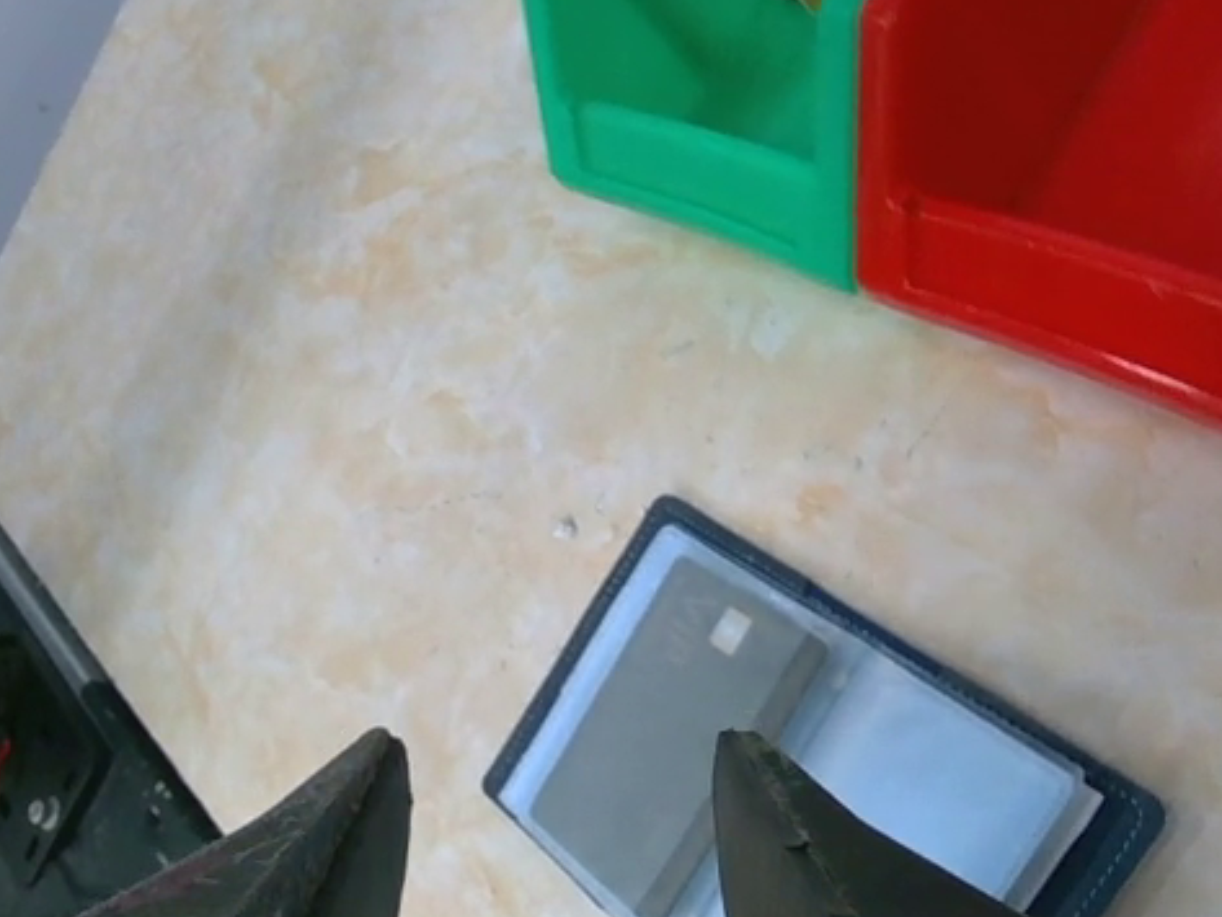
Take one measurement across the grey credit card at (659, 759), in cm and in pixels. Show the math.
True span ≈ 8.5 cm
Edge pixels: (591, 871), (756, 600)
Apparent span = √((756 - 591)² + (871 - 600)²) = 317 px
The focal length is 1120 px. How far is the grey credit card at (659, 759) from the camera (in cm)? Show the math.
Distance = focal length · true span / apparent span = 1120 · 8.5 / 317 = 30.0 cm
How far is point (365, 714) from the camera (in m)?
0.381
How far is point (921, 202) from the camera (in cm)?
24.4
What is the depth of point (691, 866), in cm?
28.2
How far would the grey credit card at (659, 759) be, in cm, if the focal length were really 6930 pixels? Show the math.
Distance = focal length · true span / apparent span = 6930 · 8.5 / 317 = 185.8 cm
